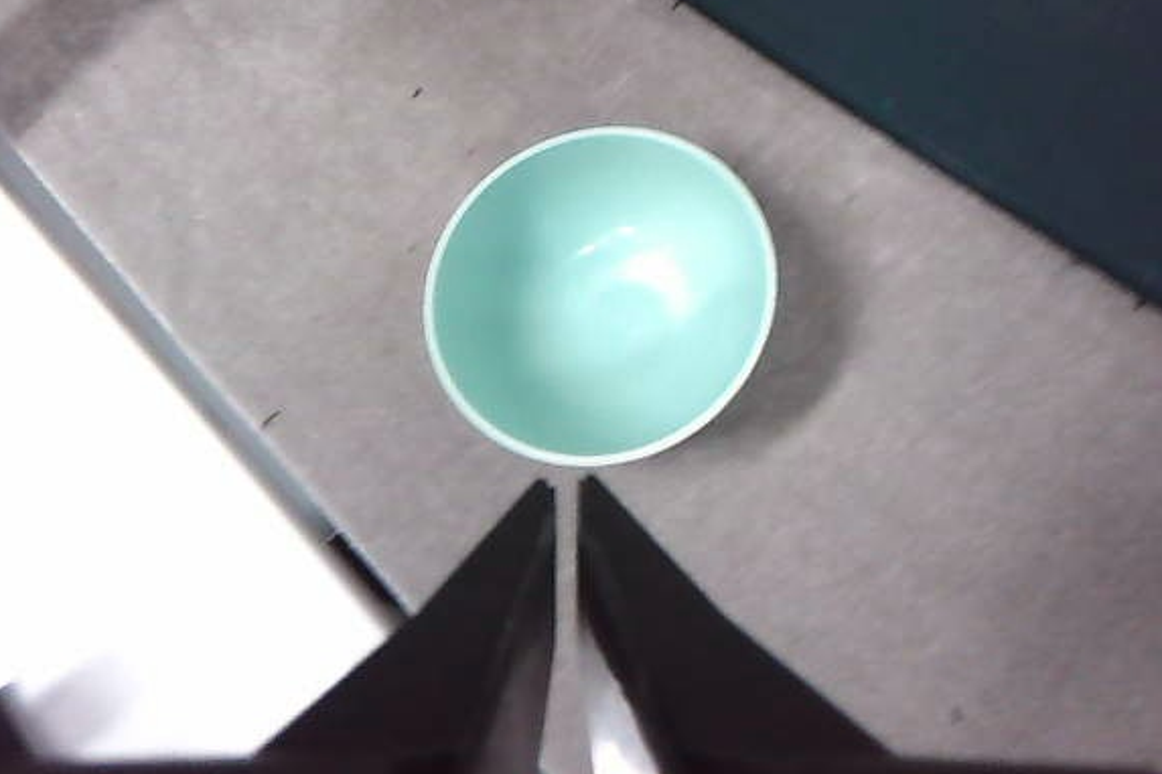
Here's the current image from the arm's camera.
Q: How wide do my fingers need to spread to hold the empty green bowl? Use cm. Answer in JSON.
A: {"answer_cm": 12}
Q: Find the real distance, not the image one, between the empty green bowl @ x=601, y=294 and the dark tray @ x=972, y=9. Use cm. Answer in JSON.
A: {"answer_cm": 19}
